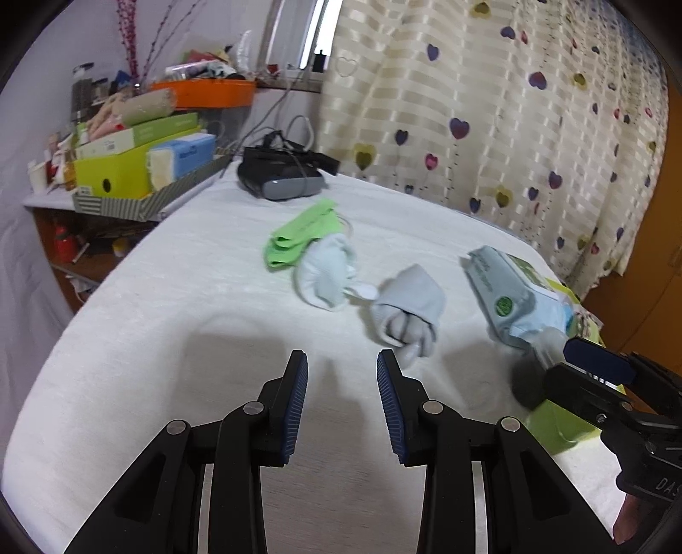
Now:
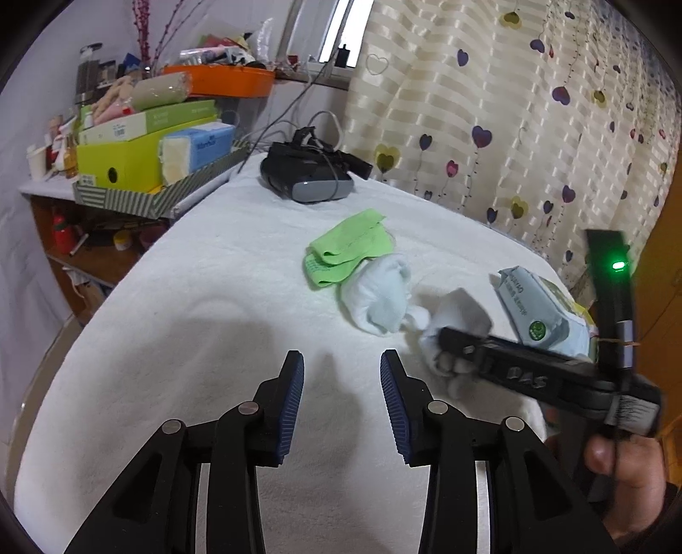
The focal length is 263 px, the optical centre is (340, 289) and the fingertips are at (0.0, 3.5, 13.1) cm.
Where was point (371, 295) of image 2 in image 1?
[313, 270]
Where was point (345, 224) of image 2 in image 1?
[304, 214]
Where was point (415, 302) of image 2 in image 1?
[370, 281]
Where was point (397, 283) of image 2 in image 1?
[337, 258]
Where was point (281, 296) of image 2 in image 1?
[240, 278]
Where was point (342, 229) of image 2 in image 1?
[300, 219]
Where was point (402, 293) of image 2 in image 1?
[343, 267]
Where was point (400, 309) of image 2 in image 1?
[339, 281]
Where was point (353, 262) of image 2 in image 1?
[303, 244]
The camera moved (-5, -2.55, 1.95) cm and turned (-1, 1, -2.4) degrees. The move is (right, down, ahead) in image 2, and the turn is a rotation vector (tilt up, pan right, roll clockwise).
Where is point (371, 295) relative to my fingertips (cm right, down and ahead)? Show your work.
In image 1: (313, 270)
Lens distortion: small
With the camera's turn undone = (313, 270) rotated by (1, -1, 2.4) degrees = (309, 264)
Shift in x = 309 - 371 = -62 px
Pixels from centre = 309 - 340 = -31 px
Depth = (focal length * move right - pixels from centre * move ahead) / shift = (263 * (-5) - (-31) * 1.95) / (-62) = (-1315 - (-60.45)) / (-62) = -1254.55 / (-62) = 20.2 cm
Right of the camera = (x - centre x) * depth / focal length = (371 - 340) * 20.2 / 263 = 2.4 cm
Down from the camera = (y - centre y) * depth / focal length = (295 - 289) * 20.2 / 263 = 0.5 cm
From the fingertips = (right, down, depth) - fingertips = (2.4, 0.5, 20.2) - (0.0, 3.5, 13.1) = (2.4, -3.0, 7.1) cm
Would the fingertips close on that exact spot? no
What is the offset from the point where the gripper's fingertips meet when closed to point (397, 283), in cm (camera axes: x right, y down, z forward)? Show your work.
In image 1: (337, 258)
Lens distortion: small
With the camera's turn undone = (337, 258) rotated by (1, -1, 2.4) degrees = (334, 253)
Shift in x = 334 - 397 = -63 px
Pixels from centre = 334 - 340 = -6 px
Depth = (focal length * move right - pixels from centre * move ahead) / shift = (263 * (-5) - (-6) * 1.95) / (-63) = (-1315 - (-11.7)) / (-63) = -1303.3 / (-63) = 20.7 cm
Right of the camera = (x - centre x) * depth / focal length = (397 - 340) * 20.7 / 263 = 4.5 cm
Down from the camera = (y - centre y) * depth / focal length = (283 - 289) * 20.7 / 263 = -0.5 cm
From the fingertips = (right, down, depth) - fingertips = (4.5, -0.5, 20.7) - (0.0, 3.5, 13.1) = (4.5, -4.0, 7.6) cm
Would the fingertips close on that exact spot? no
